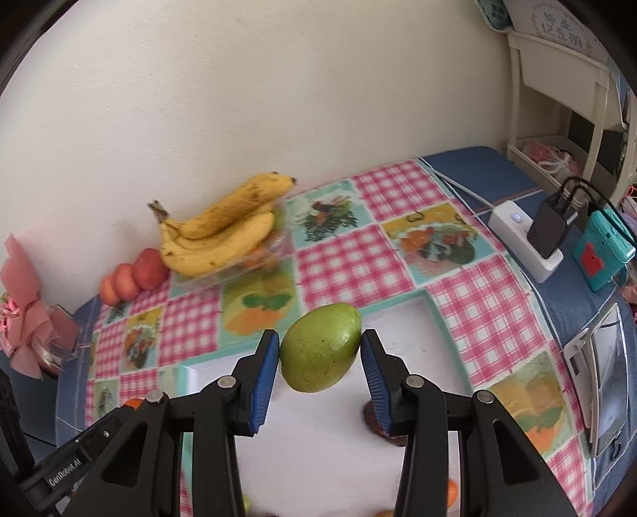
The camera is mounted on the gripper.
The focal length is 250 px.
3D dist the spot at pixel <514, 227> to the spot at pixel <271, 187> (centimetres)	31.3
the spot at pixel <374, 422> depth (from camera) (centimetres)	16.7
farther object (the spot at pixel <301, 173> | the spot at pixel <271, 187>)	spot at pixel <301, 173>
the spot at pixel <480, 135> camera depth (centimetres)	36.4
camera range to the spot at pixel <496, 127> (centimetres)	34.7
the spot at pixel <278, 178> depth value (centimetres)	28.7
